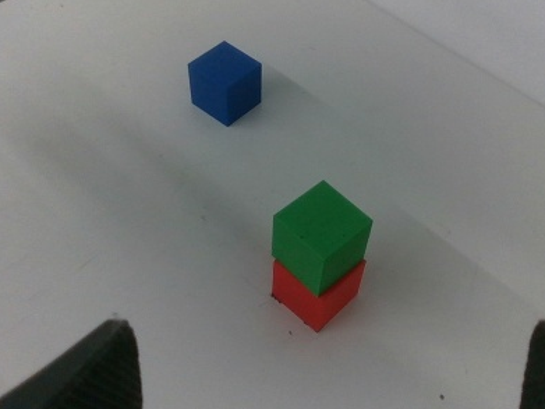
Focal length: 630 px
Question: In the direction the gripper is pointing, how far off is the small matte bright-red cube at <315, 307> (meters)?
Answer: 0.316 m

Question: The green cube at <321, 226>: still ahead of the fingertips after they advance 0.15 m in the direction they face?
Answer: Yes

